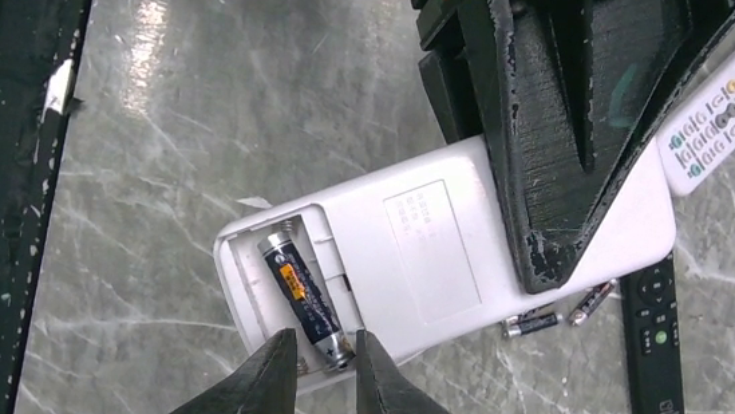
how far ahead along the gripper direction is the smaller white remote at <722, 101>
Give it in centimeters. around 23.7cm
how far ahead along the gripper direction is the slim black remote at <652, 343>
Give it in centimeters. around 12.9cm
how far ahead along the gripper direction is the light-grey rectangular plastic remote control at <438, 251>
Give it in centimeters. around 2.1cm
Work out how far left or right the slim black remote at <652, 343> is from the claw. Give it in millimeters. 231mm to the right
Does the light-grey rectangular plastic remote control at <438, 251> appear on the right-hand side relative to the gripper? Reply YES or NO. YES
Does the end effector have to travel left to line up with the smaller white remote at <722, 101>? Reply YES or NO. NO
